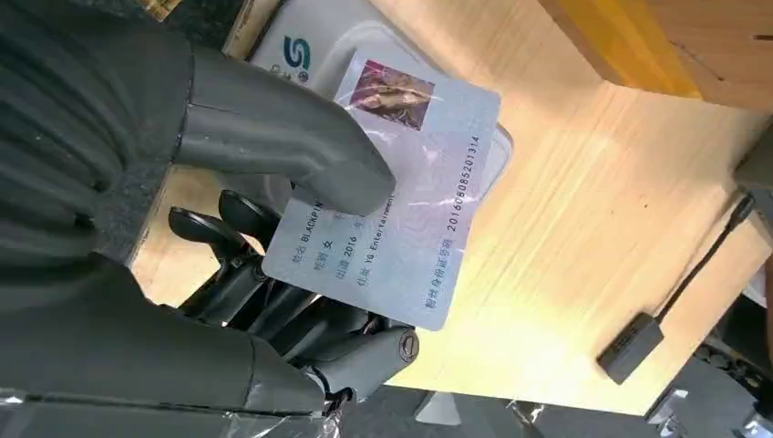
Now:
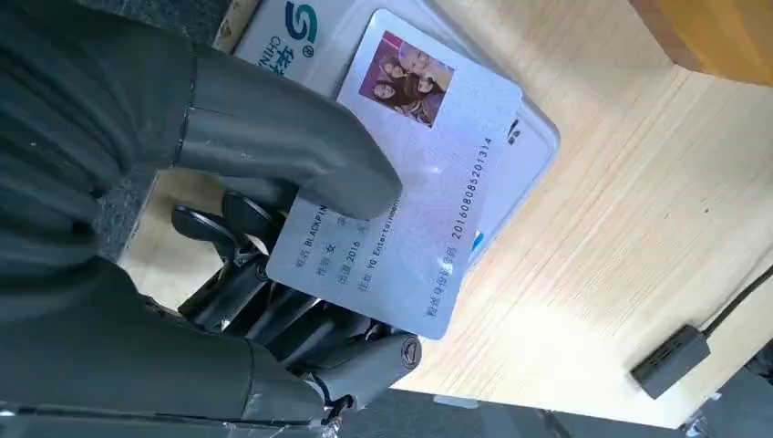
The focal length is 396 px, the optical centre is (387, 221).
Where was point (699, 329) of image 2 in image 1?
[653, 315]
